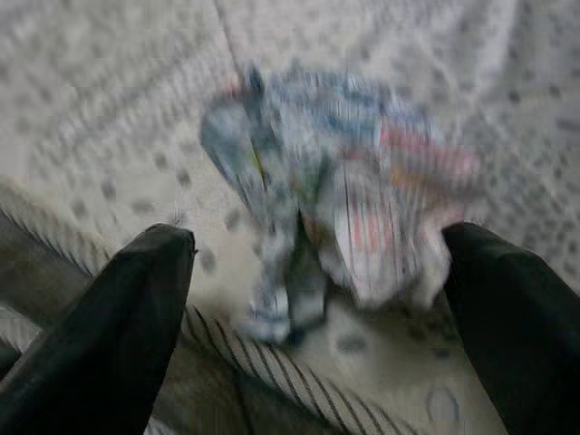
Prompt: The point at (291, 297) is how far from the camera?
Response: 4.1 in.

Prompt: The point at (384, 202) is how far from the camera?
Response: 2.9 in.

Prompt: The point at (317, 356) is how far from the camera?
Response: 3.9 in.

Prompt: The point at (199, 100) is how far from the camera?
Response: 6.5 in.

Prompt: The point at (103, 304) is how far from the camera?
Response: 2.4 in.

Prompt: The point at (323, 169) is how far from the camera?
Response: 3.2 in.

